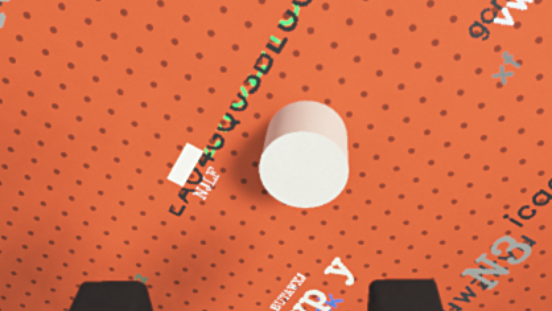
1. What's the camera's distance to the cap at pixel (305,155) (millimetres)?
148 millimetres
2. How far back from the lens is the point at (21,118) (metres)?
0.175 metres
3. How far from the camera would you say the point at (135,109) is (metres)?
0.169 metres
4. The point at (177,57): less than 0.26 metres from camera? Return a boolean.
True
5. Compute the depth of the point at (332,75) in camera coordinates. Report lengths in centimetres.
15.7 centimetres
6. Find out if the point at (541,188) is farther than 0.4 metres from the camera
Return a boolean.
False
